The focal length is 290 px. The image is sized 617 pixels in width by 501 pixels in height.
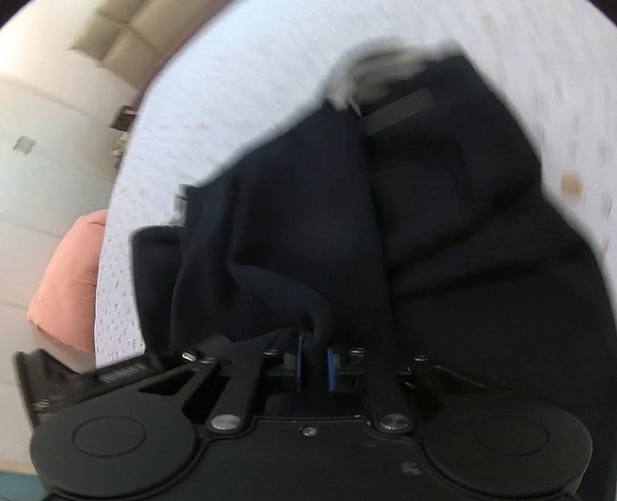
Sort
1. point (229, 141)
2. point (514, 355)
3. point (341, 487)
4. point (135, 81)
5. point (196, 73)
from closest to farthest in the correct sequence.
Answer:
point (341, 487) → point (514, 355) → point (229, 141) → point (196, 73) → point (135, 81)

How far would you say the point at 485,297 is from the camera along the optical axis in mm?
136

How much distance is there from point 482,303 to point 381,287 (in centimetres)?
5.9

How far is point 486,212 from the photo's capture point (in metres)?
0.14

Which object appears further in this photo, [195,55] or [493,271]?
[195,55]

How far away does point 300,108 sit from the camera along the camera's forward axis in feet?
1.20

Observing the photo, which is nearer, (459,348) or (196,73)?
(459,348)

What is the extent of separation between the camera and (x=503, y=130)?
13.6cm

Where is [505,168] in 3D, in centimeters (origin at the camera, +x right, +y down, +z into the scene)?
(11.1, -5.9, 13.3)

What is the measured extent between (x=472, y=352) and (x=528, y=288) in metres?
0.05

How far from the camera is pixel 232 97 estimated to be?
47.9cm

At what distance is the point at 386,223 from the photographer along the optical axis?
170mm

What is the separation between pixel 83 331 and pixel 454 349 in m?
1.12

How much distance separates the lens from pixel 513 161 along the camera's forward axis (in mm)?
132

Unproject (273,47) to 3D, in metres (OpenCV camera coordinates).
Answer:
(-0.088, -0.465, 0.461)

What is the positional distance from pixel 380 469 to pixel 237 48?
82.0 cm

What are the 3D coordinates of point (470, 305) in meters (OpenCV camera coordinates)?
(0.085, 0.019, 0.140)

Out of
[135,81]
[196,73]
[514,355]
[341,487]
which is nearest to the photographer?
[341,487]

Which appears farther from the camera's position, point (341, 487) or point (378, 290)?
point (378, 290)

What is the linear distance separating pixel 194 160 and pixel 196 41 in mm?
882

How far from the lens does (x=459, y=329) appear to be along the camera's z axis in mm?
140

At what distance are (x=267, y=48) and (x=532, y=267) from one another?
625 mm

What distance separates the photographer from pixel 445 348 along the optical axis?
141mm
